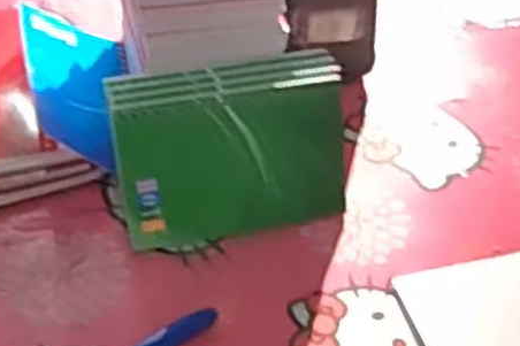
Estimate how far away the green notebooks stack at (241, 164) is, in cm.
52.0
